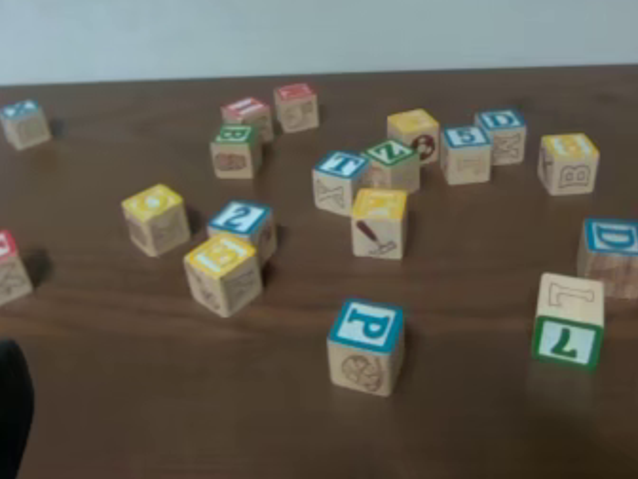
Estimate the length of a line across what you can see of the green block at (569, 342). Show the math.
Physical size: about 2.9 cm
Opposite edges: (535, 336), (598, 348)
Size in the image = sqrt((598 - 535)^2 + (348 - 336)^2) = 64 px
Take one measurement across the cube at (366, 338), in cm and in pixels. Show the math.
Physical size: about 4.0 cm
Opposite edges: (358, 390), (372, 303)
Size in the image = sqrt((372 - 358)^2 + (390 - 303)^2) = 88 px
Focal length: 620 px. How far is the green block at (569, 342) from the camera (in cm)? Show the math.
Depth = focal length * physical size / size in the image = 620 * 2.9 / 64 = 28.1 cm
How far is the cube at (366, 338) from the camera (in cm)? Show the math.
Depth = focal length * physical size / size in the image = 620 * 4.0 / 88 = 28.2 cm
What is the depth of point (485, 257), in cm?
36.7
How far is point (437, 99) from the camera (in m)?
0.549
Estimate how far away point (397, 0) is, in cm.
54.7
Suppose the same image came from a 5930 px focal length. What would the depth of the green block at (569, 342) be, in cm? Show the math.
Depth = focal length * physical size / size in the image = 5930 * 2.9 / 64 = 268.7 cm
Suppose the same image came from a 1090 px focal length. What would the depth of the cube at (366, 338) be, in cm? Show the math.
Depth = focal length * physical size / size in the image = 1090 * 4.0 / 88 = 49.5 cm
